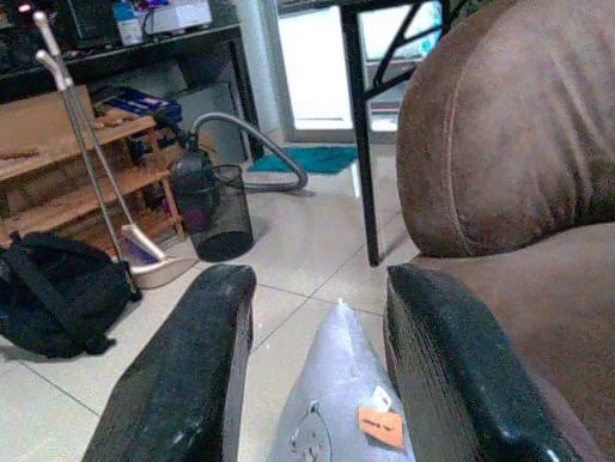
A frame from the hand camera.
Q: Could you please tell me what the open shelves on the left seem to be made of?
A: Wood
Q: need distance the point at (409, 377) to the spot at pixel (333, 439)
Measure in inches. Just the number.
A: 16.9
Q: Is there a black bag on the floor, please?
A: Yes, on the left.
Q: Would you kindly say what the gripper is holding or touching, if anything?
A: The gripper doesn't appear to be holding anything between its two black fingers.
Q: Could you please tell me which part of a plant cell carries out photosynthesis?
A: The chloroplast
